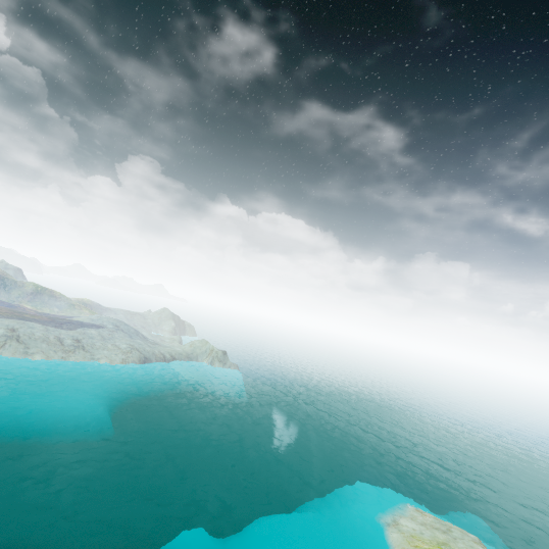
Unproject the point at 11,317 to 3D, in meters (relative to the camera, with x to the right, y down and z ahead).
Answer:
(-35.42, 5.99, 42.84)

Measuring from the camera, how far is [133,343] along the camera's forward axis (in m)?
52.1

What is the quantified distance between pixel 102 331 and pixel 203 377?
1894cm

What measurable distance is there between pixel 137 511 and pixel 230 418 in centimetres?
2396

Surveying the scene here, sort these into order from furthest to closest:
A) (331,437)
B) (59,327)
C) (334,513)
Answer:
(331,437) → (59,327) → (334,513)

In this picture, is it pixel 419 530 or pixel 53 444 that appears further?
pixel 53 444

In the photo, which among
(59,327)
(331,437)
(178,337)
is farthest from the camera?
(178,337)

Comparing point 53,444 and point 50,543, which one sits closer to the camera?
point 50,543

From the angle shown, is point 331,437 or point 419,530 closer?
point 419,530

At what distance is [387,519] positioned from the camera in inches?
868

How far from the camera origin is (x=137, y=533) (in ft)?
94.5

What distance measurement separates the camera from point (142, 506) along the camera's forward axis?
103ft

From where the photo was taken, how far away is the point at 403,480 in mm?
53352

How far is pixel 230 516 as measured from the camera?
33684mm

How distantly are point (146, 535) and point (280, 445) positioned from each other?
28961 millimetres

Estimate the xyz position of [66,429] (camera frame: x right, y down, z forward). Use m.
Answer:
(-19.86, 14.85, 30.70)

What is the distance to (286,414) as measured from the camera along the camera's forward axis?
243 ft

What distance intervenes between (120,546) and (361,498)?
2046cm

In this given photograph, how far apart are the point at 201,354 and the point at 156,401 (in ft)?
43.2

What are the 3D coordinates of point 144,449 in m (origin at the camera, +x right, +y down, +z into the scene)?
(-16.92, 22.78, 42.03)

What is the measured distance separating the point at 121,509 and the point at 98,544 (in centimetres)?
338

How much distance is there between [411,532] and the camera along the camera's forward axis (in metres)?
21.0

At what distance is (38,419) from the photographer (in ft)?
97.1
